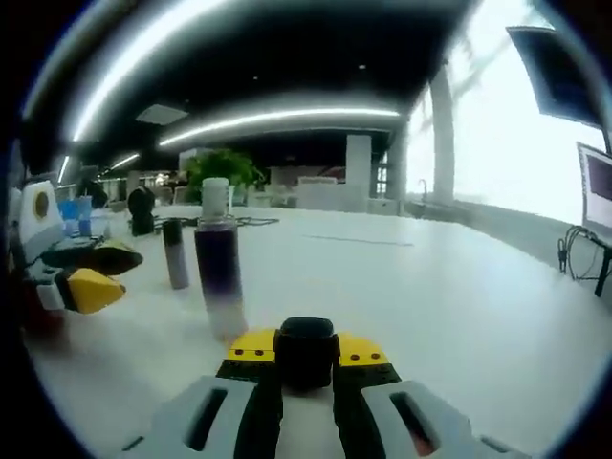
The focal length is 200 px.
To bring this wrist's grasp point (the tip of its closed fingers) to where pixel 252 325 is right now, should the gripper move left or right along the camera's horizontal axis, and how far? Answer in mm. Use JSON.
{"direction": "left", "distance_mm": 65}

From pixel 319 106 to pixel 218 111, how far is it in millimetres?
1937

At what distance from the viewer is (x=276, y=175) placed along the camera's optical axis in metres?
4.636

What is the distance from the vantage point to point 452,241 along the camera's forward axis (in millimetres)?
480

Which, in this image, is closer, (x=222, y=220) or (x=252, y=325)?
(x=222, y=220)

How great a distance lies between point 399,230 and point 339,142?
4361 mm

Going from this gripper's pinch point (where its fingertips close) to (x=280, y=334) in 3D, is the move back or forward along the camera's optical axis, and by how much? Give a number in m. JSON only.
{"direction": "back", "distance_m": 0.034}

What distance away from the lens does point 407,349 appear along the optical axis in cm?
12.8

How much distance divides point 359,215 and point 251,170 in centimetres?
52.7

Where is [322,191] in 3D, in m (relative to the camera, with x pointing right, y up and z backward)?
(0.063, 0.380, -1.706)

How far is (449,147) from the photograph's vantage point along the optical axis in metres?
1.516

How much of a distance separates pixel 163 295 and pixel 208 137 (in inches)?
190.54

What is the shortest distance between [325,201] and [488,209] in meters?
1.312

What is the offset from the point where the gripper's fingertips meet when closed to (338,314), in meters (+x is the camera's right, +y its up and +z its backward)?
(0.011, -0.019, -0.054)

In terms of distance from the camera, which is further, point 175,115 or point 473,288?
point 175,115

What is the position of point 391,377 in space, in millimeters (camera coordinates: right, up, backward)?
(30, -56, -62)

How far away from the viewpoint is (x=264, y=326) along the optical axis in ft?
0.518

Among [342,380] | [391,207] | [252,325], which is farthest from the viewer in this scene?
[391,207]

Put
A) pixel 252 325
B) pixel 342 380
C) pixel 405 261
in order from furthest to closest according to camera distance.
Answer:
pixel 405 261 → pixel 252 325 → pixel 342 380

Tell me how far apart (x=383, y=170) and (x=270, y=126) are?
2.810 meters

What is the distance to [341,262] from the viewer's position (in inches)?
12.63

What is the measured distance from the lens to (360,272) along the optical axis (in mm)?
284

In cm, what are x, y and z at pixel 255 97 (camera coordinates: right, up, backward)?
(-101.0, 235.8, -273.4)

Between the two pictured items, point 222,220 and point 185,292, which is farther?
point 185,292

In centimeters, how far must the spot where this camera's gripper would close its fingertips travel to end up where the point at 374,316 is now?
6.9

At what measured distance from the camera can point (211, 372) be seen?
0.100 m

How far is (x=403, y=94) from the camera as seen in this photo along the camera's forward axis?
97.32 inches
